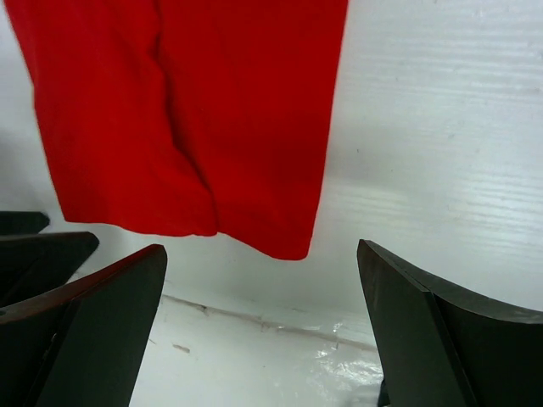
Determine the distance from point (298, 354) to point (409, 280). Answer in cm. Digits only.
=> 18.9
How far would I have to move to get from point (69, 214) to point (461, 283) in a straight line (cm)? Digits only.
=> 28.7
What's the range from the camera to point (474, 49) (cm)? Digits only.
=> 14.7
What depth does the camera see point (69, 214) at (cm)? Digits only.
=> 27.0
